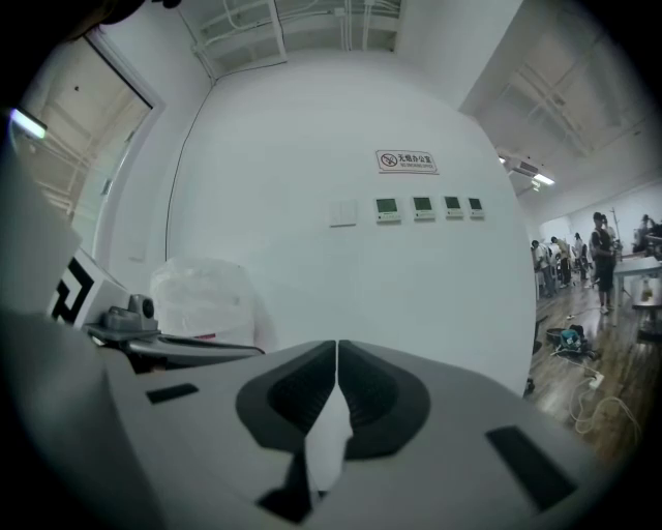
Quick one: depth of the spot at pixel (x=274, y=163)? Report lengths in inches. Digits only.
20.4
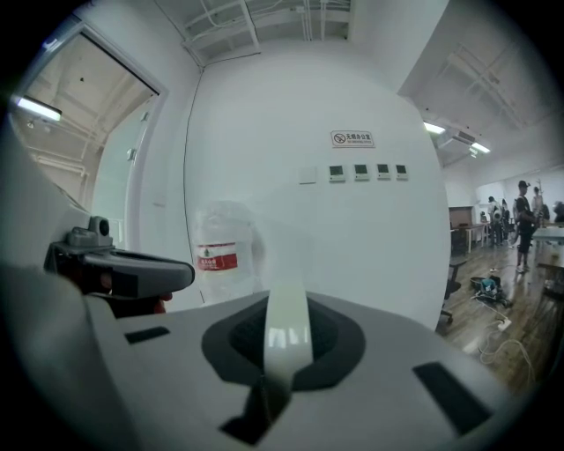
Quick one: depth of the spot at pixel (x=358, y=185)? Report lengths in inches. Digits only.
24.3
